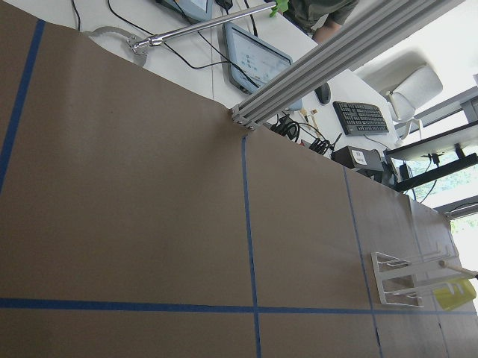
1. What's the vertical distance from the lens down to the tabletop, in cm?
About 45 centimetres.
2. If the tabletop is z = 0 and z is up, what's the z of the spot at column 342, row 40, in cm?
About 27 centimetres.
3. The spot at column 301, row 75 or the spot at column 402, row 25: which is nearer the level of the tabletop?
The spot at column 301, row 75.
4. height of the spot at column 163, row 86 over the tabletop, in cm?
About 0 centimetres.
